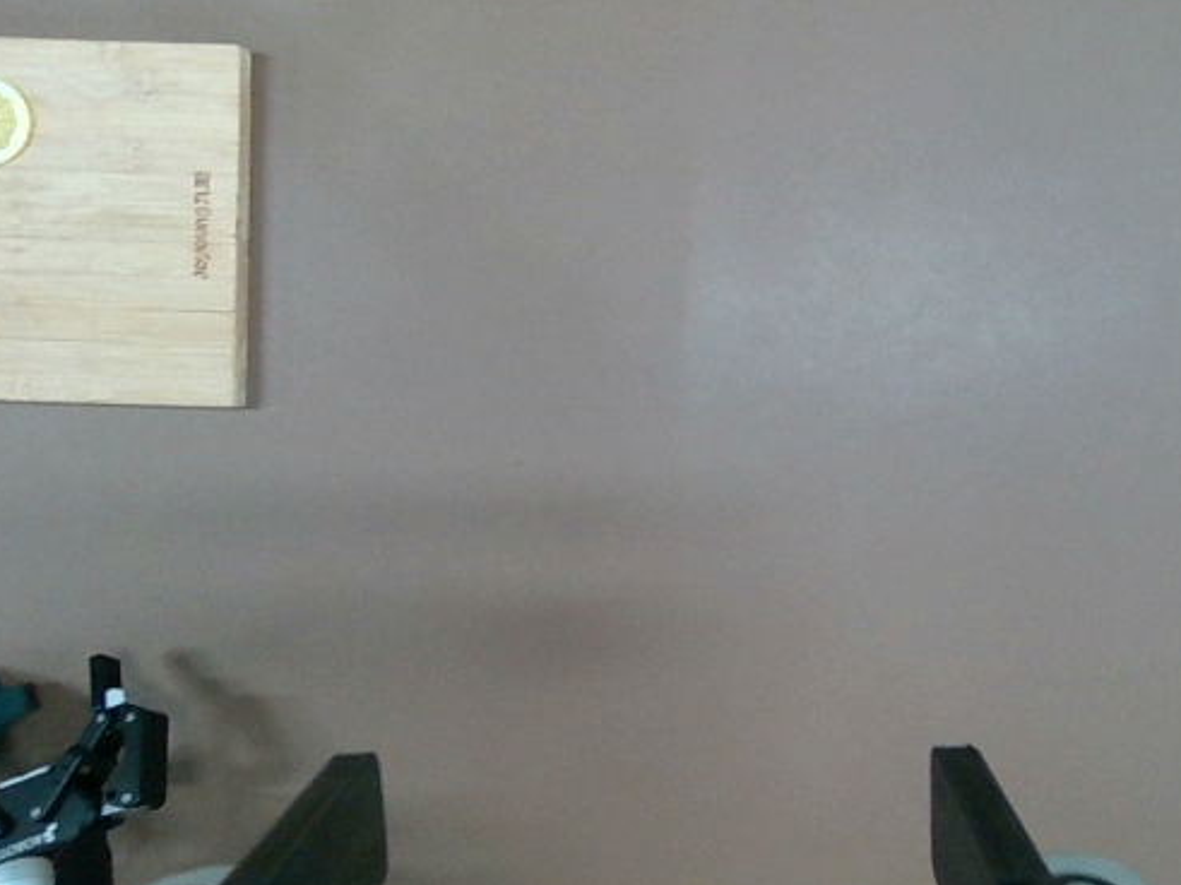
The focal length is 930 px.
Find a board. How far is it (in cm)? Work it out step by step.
Pixel: (99, 248)
Opposite edges: (98, 44), (98, 402)
Span in pixels = 402 - 44 = 358 px
Real span ≈ 23.5 cm
Depth = focal length · real span / span in pixels = 930 · 23.5 / 358 = 61.0 cm
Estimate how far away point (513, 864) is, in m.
0.64
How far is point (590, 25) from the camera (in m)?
0.61
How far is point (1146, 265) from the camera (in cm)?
61.5
